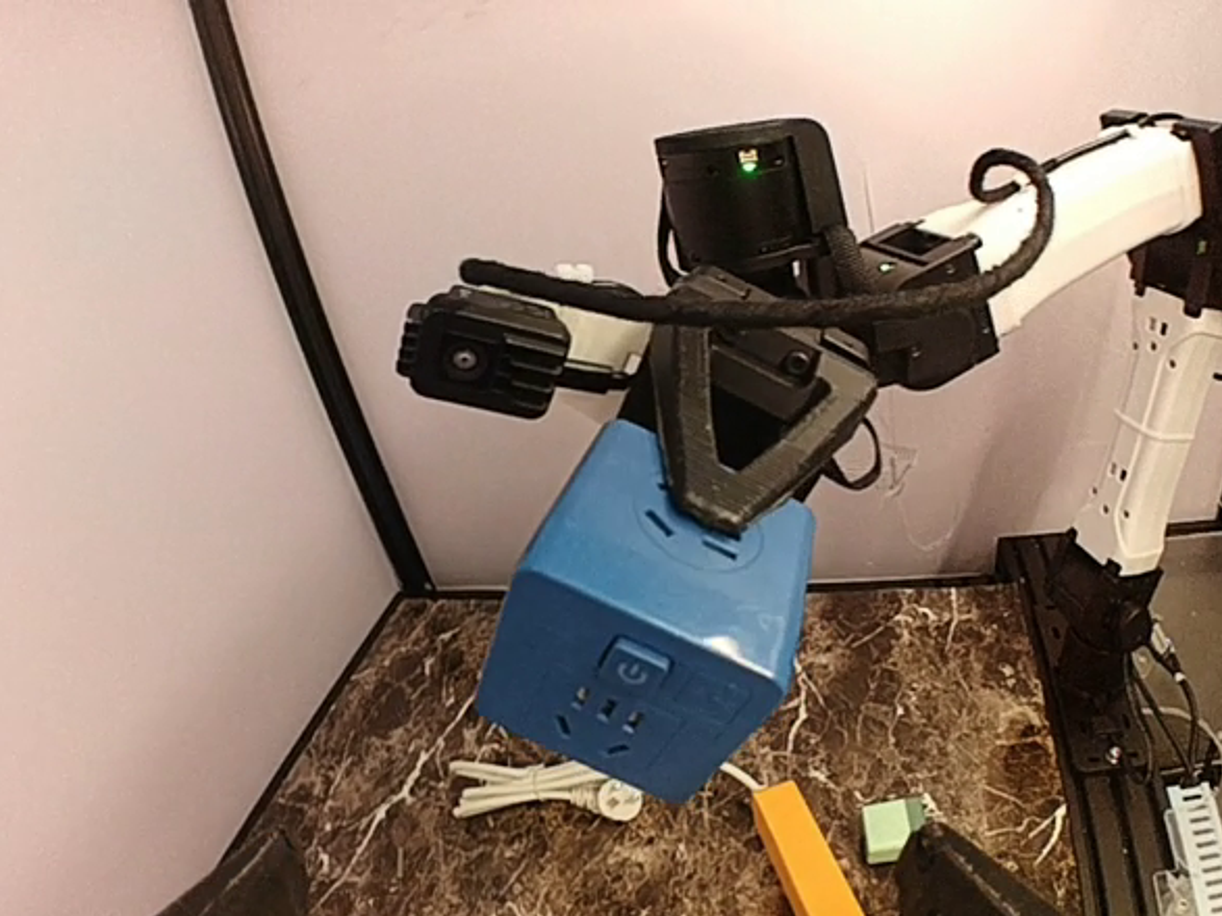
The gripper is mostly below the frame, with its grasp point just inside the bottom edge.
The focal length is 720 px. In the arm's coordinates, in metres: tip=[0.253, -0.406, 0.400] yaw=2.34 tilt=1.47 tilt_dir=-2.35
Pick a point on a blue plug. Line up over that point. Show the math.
Blue plug: pixel (642, 654)
Where the gripper would land: below the image
Gap right in the image ≈ 0.006 m
Gap up in the image ≈ 0.050 m
Image right, in the arm's axes = (cos(yaw), sin(yaw)) = (cos(2.34), sin(2.34)) = (-0.696, 0.718)
Image up, in the arm's axes = (-sin(yaw), cos(yaw)) = (-0.718, -0.696)
Move = gap right × image right + gap up × image up = 0.006 × (-0.696, 0.718) + 0.050 × (-0.718, -0.696) = (-0.040, -0.030) m
Goal = tip + move = (0.253, -0.406) + (-0.040, -0.030) = (0.213, -0.436) m
Length of the move = √((-0.040)² + (-0.030)²) = 0.050 m
Lined up to begin with (within 0.02 m)? 0.050 ≥ 0.02, so no
